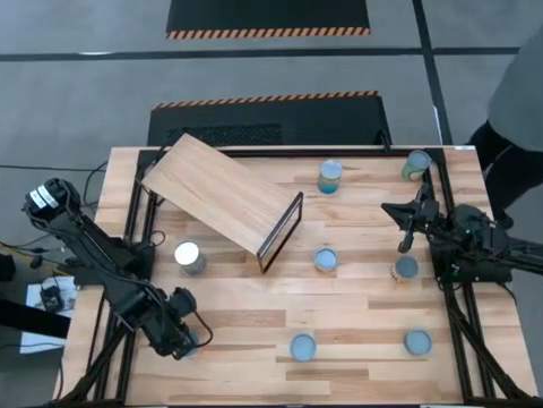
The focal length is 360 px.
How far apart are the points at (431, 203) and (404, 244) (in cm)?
11.2
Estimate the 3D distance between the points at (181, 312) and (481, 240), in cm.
71.6
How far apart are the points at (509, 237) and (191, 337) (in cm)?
78.0
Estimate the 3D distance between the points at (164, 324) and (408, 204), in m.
0.622
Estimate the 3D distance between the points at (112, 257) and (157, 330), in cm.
27.4
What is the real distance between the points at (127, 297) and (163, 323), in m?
0.091
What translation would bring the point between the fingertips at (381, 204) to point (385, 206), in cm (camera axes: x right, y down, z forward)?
0.6, 0.6, -1.0
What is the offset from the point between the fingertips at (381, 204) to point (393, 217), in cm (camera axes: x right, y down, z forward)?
2.7, 3.1, -0.7
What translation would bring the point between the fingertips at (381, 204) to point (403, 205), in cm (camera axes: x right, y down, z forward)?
4.9, 0.3, -1.8
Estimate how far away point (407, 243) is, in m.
0.845
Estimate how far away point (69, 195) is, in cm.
68.8
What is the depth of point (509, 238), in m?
0.854
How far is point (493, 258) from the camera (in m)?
0.904
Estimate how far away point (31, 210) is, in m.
0.685
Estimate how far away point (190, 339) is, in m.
0.812
